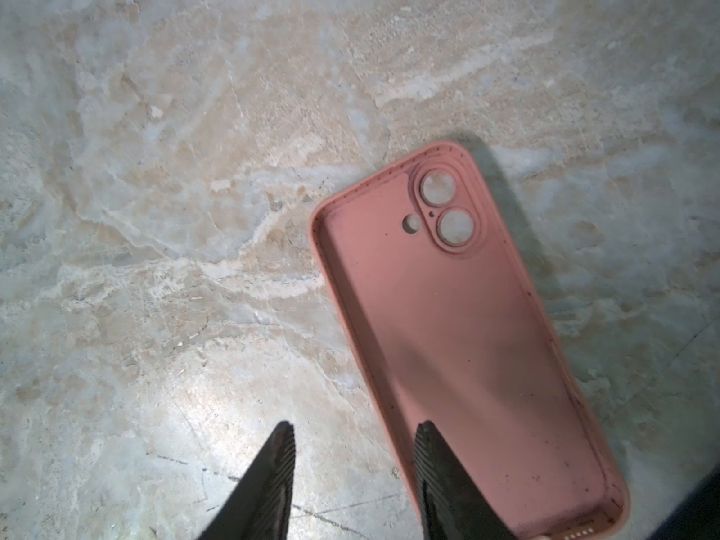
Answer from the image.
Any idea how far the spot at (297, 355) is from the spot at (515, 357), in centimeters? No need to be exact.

about 9 cm

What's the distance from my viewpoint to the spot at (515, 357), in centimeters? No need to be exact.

about 12 cm

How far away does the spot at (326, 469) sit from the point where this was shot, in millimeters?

about 136 mm

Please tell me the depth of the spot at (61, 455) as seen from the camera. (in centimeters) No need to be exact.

about 15 cm

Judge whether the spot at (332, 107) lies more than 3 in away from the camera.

yes

